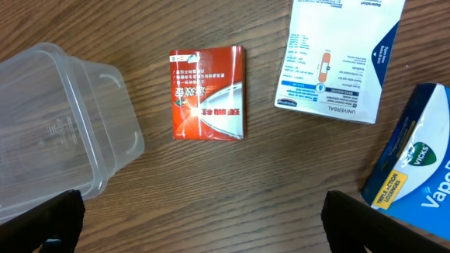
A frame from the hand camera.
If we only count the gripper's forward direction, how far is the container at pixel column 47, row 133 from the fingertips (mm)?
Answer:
219 millimetres
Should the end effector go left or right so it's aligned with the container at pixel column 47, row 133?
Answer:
left
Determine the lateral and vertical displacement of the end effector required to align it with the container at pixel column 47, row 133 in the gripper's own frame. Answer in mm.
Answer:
204 millimetres left and 93 millimetres down
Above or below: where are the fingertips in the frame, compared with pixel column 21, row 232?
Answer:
above
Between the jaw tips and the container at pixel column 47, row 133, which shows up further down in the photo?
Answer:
the jaw tips
